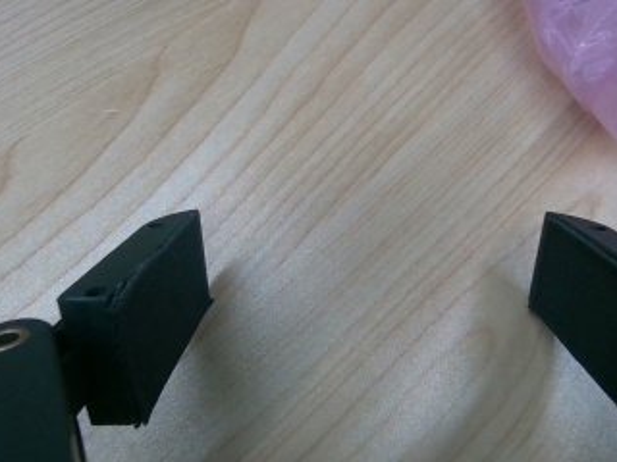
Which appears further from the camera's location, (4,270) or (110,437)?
(4,270)

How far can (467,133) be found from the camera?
0.121m

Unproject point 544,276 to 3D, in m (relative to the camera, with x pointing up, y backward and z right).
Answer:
(-0.009, -0.083, 0.049)

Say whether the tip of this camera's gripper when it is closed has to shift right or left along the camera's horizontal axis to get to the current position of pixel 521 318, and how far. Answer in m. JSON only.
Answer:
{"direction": "right", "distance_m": 0.034}

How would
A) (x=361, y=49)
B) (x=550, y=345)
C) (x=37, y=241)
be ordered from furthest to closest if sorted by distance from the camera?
(x=361, y=49) > (x=37, y=241) > (x=550, y=345)

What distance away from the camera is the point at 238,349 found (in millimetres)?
97

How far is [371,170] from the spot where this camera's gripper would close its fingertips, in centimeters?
2.5

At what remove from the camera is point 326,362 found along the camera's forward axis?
95 mm

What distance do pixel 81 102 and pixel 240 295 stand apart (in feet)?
0.274

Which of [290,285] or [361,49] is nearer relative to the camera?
[290,285]

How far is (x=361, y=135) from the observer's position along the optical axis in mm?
123

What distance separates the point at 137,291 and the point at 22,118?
0.100 m

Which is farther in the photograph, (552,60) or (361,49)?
(361,49)

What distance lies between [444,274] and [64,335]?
8.0 cm

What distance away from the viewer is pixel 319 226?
0.110 metres

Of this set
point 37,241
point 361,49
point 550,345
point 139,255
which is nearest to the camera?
point 139,255

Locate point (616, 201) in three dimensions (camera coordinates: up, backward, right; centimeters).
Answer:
(0.8, -10.8, 8.4)

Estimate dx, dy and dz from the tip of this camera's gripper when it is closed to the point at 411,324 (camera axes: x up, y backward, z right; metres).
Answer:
(-0.015, 0.015, 0.007)

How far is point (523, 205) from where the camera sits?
0.109 metres

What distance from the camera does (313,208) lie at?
113 millimetres

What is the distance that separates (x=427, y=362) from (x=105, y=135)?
110mm

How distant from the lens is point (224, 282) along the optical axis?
10.5cm

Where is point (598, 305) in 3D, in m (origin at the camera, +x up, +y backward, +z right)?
(-0.013, -0.068, 0.050)

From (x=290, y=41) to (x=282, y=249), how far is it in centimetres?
7.7

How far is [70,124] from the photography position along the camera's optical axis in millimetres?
131

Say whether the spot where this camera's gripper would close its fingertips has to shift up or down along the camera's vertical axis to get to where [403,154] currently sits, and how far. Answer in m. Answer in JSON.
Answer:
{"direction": "up", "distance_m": 0.029}
